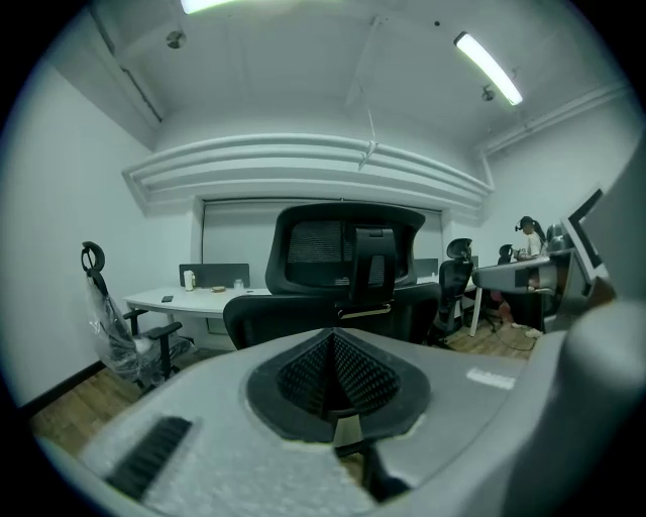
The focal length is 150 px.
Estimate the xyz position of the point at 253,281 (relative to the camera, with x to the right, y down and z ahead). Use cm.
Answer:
(-82.0, 27.6, 163.2)

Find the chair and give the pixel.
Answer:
(343, 264)

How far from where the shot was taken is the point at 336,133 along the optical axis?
1535 millimetres

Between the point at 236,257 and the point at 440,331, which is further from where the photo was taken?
the point at 236,257

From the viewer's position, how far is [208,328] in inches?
57.42

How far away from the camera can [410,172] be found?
1429 mm

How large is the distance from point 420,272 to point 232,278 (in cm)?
212.4

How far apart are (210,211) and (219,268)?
80.4cm

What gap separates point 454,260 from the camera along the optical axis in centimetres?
102.8

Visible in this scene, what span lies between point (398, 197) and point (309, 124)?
142.1cm

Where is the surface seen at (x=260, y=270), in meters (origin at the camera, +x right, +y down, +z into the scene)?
(-0.737, 0.148, 1.650)

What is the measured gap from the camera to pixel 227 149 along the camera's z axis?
1.090 meters

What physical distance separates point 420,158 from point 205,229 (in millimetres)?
2495

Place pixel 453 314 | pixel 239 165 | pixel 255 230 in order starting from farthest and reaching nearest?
pixel 255 230 > pixel 239 165 > pixel 453 314

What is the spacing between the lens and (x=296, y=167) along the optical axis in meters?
1.415

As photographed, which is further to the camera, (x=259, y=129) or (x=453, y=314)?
(x=259, y=129)

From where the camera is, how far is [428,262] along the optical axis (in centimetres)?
176.5

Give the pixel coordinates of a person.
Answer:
(526,237)

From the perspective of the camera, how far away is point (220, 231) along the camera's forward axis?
157.6 centimetres
